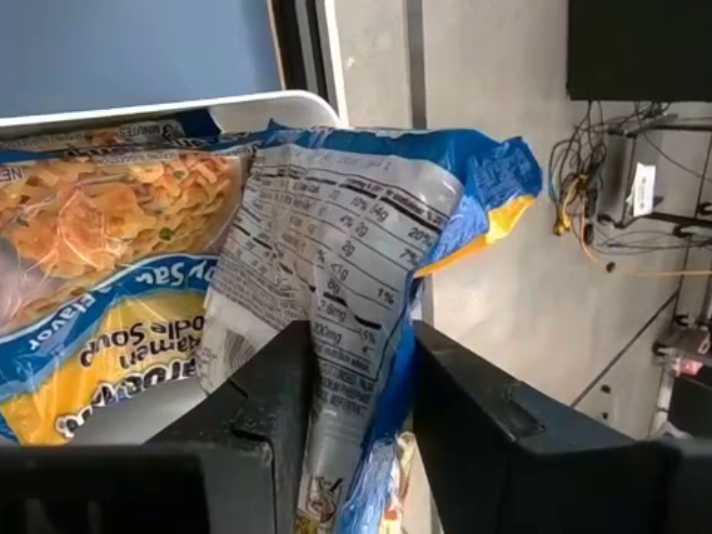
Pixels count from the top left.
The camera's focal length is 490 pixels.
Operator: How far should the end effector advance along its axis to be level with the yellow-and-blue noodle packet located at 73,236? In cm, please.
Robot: around 4.9 centimetres
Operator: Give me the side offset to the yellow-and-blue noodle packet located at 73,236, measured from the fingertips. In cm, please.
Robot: 8.9 centimetres to the left
